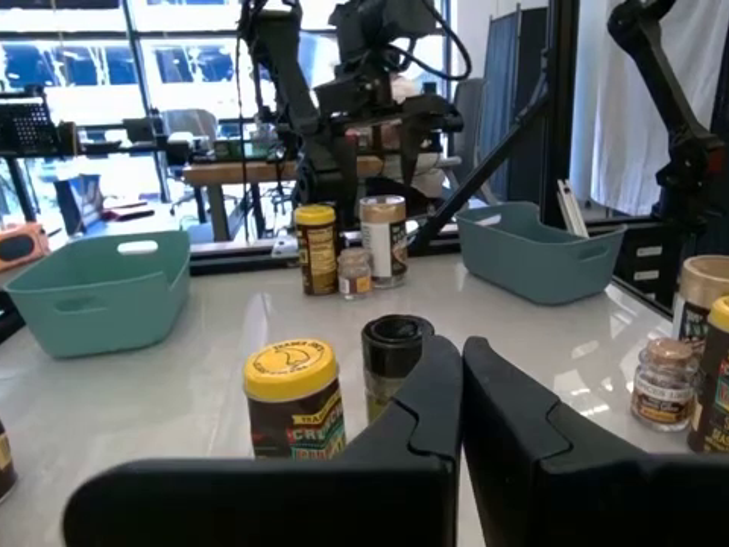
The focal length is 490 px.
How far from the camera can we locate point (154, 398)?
0.477 meters

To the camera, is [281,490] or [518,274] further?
[518,274]

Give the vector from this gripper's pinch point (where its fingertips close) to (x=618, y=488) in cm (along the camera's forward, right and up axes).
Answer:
(-7.1, 0.0, 0.3)

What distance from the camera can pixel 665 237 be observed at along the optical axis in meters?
0.954

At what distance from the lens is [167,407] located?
1.507 ft

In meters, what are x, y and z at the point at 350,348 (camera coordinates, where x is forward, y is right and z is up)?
(0.544, -0.015, -0.083)

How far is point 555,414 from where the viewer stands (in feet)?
0.220

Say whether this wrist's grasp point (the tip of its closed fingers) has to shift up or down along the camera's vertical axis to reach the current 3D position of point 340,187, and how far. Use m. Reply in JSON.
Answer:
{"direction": "up", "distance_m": 0.140}

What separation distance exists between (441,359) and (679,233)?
1062mm

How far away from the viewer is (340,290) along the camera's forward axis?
68.2cm

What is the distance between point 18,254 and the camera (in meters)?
1.810

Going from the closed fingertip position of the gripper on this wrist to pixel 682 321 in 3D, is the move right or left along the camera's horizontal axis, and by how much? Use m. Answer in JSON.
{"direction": "right", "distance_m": 0.241}

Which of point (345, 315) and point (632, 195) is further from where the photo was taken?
point (632, 195)

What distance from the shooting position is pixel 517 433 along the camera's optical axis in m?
0.063

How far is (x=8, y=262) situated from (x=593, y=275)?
188.5cm

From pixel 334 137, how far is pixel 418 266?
239 millimetres

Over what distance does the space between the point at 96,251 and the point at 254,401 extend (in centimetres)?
52.1

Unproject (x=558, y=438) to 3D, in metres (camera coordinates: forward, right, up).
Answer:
(0.060, 0.025, -0.021)

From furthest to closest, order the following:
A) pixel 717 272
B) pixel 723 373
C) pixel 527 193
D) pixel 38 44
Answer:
1. pixel 38 44
2. pixel 527 193
3. pixel 717 272
4. pixel 723 373

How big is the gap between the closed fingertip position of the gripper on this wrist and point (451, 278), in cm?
62.8

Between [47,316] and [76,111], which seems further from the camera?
[76,111]

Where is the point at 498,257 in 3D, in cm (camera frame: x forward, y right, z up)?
(66.1, 18.5, 2.2)

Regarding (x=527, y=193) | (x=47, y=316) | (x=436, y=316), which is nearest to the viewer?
(x=47, y=316)

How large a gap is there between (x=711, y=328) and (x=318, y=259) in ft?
1.481

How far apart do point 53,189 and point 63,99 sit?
3.852 feet

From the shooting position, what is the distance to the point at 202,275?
2.554 ft

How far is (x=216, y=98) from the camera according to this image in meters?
3.343
